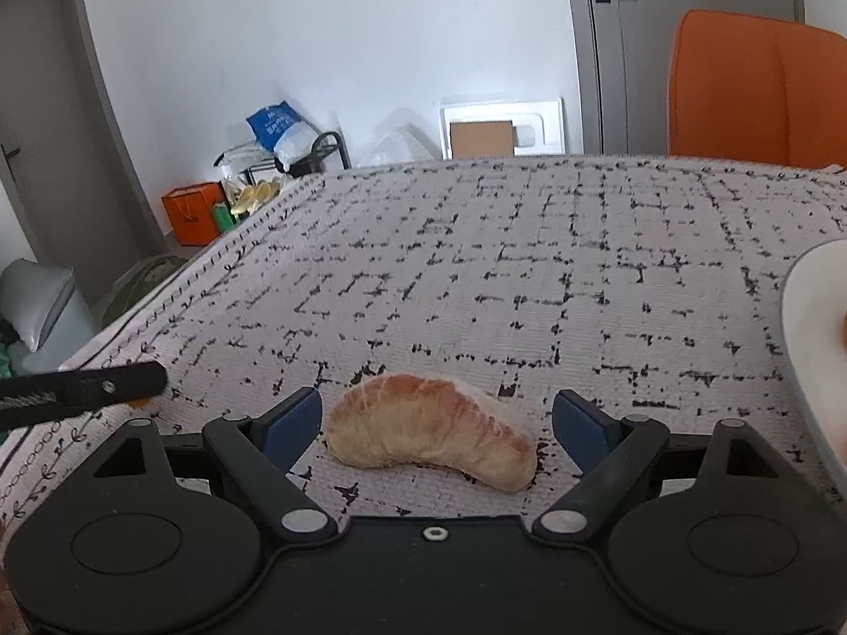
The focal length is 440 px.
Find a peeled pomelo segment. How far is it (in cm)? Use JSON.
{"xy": [432, 430], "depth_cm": 16.2}
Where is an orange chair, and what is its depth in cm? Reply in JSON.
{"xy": [778, 93], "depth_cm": 47.1}
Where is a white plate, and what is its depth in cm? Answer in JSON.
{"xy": [808, 324], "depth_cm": 14.2}
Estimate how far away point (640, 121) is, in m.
1.368
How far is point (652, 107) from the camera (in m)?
1.324
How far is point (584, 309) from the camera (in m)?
0.214
